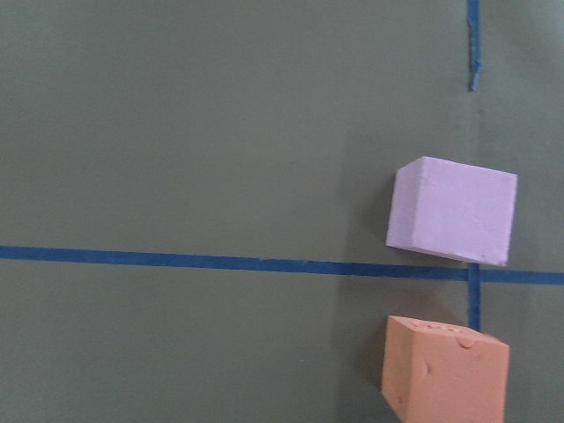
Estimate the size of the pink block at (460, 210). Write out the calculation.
Real size ≈ 8.1 cm
Edge pixels: (393, 200), (512, 219)
Size in the image = √((512 - 393)² + (219 - 200)²) = 121 px
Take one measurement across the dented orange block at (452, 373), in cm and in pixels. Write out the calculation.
Real size ≈ 8.1 cm
Edge pixels: (384, 368), (506, 378)
Size in the image = √((506 - 384)² + (378 - 368)²) = 122 px
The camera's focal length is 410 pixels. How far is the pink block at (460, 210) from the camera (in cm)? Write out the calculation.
Depth = focal length × real size / size in the image = 410 × 8.1 / 121 = 27.4 cm
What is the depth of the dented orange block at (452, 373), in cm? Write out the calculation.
Depth = focal length × real size / size in the image = 410 × 8.1 / 122 = 27.2 cm
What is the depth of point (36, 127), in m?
0.318
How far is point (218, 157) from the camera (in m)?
0.320
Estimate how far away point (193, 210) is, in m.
0.318
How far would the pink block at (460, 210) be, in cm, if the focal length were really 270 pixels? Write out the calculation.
Depth = focal length × real size / size in the image = 270 × 8.1 / 121 = 18.1 cm
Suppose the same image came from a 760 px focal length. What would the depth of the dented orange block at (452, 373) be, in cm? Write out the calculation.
Depth = focal length × real size / size in the image = 760 × 8.1 / 122 = 50.5 cm
